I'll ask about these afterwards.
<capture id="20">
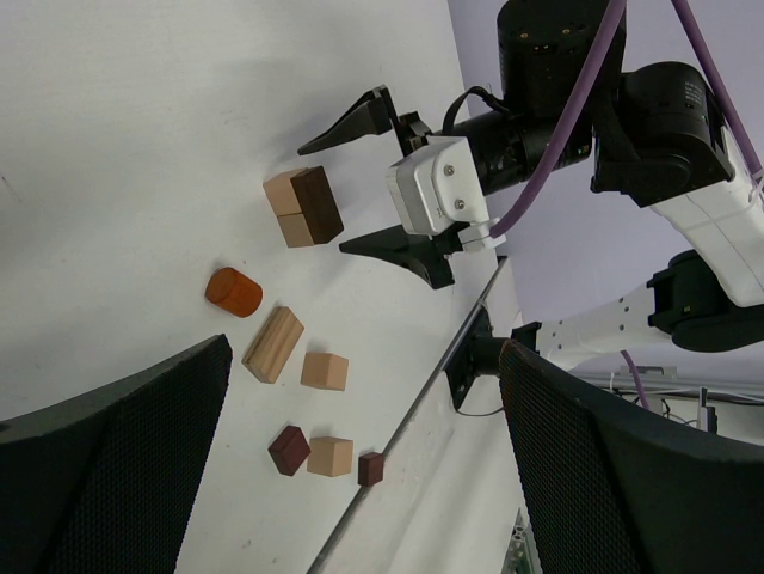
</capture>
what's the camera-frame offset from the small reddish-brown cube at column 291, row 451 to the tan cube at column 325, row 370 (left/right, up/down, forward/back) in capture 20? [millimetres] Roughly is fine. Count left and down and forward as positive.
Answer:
(-27, -65, 25)
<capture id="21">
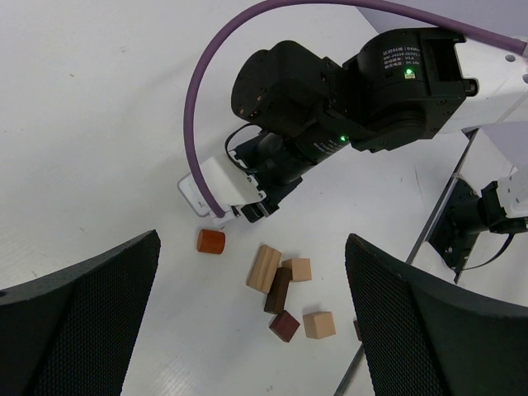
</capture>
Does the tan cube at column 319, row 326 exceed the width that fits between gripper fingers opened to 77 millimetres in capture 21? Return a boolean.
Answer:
false
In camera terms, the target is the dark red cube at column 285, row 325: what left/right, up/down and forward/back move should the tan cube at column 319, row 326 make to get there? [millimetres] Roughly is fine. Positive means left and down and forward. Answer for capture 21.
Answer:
(46, -3, -4)
